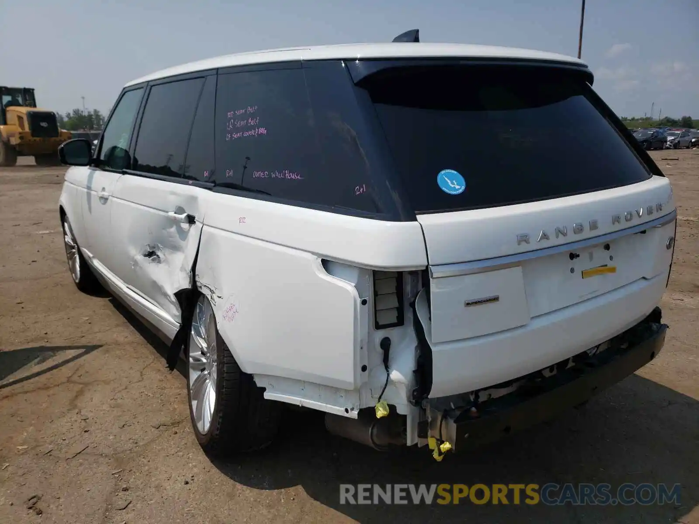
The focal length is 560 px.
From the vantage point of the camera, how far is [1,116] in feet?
84.2

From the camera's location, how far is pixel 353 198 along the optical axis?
214 cm

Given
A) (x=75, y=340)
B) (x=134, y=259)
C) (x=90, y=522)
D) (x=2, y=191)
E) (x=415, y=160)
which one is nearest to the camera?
(x=415, y=160)

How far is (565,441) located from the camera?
316 centimetres

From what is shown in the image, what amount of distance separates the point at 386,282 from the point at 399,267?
0.41 ft

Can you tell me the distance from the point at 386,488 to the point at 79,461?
5.46 ft

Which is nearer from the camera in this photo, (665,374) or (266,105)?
(266,105)

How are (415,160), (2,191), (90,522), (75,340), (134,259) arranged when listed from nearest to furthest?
(415,160)
(90,522)
(134,259)
(75,340)
(2,191)

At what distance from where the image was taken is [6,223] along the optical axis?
10633 mm

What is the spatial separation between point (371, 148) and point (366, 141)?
1.5 inches

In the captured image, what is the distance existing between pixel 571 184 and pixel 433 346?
1.03 metres

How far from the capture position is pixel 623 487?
2766mm

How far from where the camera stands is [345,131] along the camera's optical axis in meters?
2.22

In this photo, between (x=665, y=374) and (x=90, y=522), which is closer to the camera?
(x=90, y=522)

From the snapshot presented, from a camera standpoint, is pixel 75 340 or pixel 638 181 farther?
pixel 75 340

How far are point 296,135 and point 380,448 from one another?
1373mm

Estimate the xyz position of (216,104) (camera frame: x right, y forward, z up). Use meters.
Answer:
(-0.72, 3.07, 0.86)

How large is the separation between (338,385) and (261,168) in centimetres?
108

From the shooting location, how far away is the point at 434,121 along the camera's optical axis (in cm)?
227

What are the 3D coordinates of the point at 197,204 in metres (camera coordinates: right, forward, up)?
(-0.79, 2.94, 0.30)

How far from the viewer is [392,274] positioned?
2.07 metres

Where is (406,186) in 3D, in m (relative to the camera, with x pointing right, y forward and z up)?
(0.21, 2.07, 0.28)

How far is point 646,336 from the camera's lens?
9.20ft
